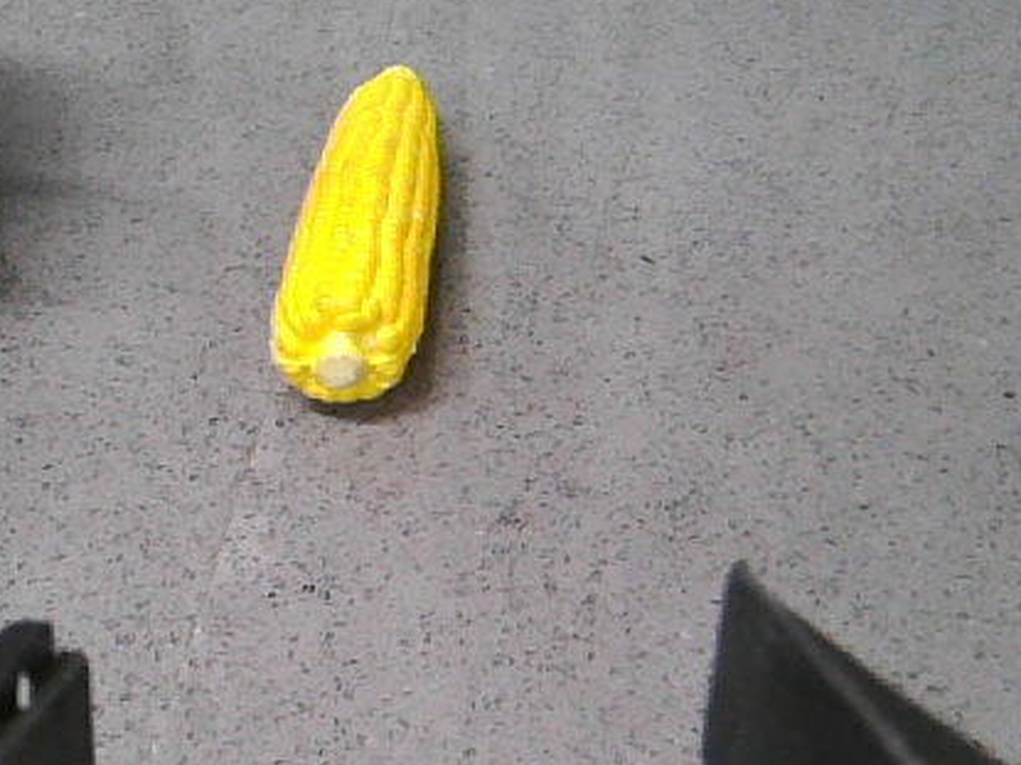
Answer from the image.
the yellow corn width, estimated: 4 centimetres
distance from camera to the yellow corn: 38 centimetres
